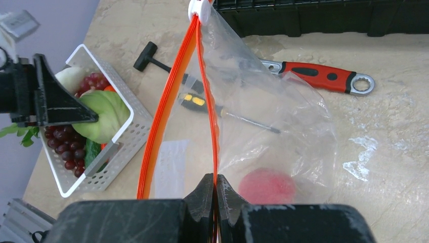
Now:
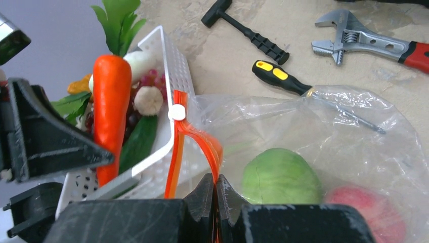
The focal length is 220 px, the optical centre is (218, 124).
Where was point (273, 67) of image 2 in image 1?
[192, 96]
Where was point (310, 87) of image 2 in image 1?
[222, 107]
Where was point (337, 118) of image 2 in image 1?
[246, 127]
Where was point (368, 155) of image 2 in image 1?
[272, 151]
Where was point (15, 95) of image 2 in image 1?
moved
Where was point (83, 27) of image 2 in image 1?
hidden
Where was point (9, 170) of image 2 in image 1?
moved
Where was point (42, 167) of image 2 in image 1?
moved
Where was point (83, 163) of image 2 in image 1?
moved
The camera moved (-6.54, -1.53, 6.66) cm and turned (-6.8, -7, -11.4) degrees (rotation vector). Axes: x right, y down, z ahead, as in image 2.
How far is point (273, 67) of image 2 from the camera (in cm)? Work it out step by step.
In image 1: (192, 96)
Lens distortion: small
Corrected for the turn = (192, 96) rotated by (6.8, 7, 11.4) degrees = (227, 67)
Shift in x = 227 - 273 = -46 px
Pixels from centre = 227 - 218 = 9 px
Depth = (focal length · move right - pixels from centre · move ahead) / shift = (220 · (-6.54) - 9 · 6.66) / (-46) = (-1438.8 - 59.94) / (-46) = -1498.74 / (-46) = 32.6 cm
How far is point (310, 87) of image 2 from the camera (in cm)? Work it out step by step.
In image 1: (222, 107)
Lens distortion: small
Corrected for the turn = (222, 107) rotated by (6.8, 7, 11.4) degrees = (255, 84)
Shift in x = 255 - 310 = -55 px
Pixels from centre = 255 - 218 = 37 px
Depth = (focal length · move right - pixels from centre · move ahead) / shift = (220 · (-6.54) - 37 · 6.66) / (-55) = (-1438.8 - 246.42) / (-55) = -1685.22 / (-55) = 30.6 cm
